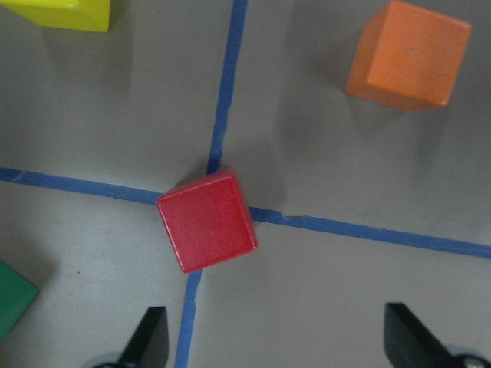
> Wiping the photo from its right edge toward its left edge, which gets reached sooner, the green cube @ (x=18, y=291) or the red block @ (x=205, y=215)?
the red block
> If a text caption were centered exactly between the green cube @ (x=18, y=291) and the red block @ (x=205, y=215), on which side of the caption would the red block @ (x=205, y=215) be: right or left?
right
